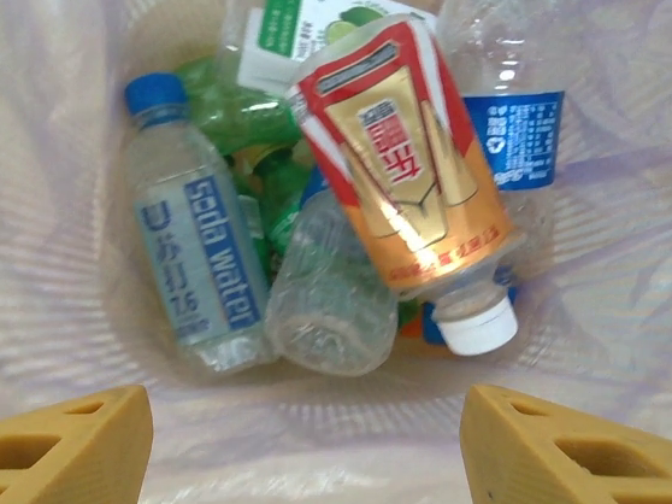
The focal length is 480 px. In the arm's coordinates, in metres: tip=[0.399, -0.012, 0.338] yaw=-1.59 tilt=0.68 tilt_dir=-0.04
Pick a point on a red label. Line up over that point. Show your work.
Red label: pixel (408, 191)
Going straight down, the gripper lands at: (302, 367)
Offset right in the picture ≈ 0.038 m
Offset up in the picture ≈ 0.066 m
Picture right, in the arm's axes = (cos(yaw), sin(yaw)) = (cos(-1.59), sin(-1.59)) = (-0.019, -1.000)
Picture up, in the arm's axes = (-sin(yaw), cos(yaw)) = (1.000, -0.019)
Move = offset right × picture right + offset up × picture up = 0.038 × (-0.019, -1.000) + 0.066 × (1.000, -0.019) = (0.065, -0.039) m
New position = tip + move = (0.399, -0.012) + (0.065, -0.039) = (0.464, -0.051) m
Distance to move = √(0.065² + (-0.039)²) = 0.076 m
Lined up before moving (within 0.02 m)? 0.076 ≥ 0.02, so no
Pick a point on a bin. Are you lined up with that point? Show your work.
Bin: pixel (29, 191)
Going straight down, the gripper lands at: (302, 367)
Offset right in the picture ≈ -0.103 m
Offset up in the picture ≈ 0.067 m
Picture right, in the arm's axes = (cos(yaw), sin(yaw)) = (cos(-1.59), sin(-1.59)) = (-0.019, -1.000)
Picture up, in the arm's axes = (-sin(yaw), cos(yaw)) = (1.000, -0.019)
Move = offset right × picture right + offset up × picture up = -0.103 × (-0.019, -1.000) + 0.067 × (1.000, -0.019) = (0.069, 0.102) m
New position = tip + move = (0.399, -0.012) + (0.069, 0.102) = (0.468, 0.090) m
Distance to move = √(0.069² + 0.102²) = 0.123 m
Lined up (within 0.02 m)? 0.123 ≥ 0.02, so no
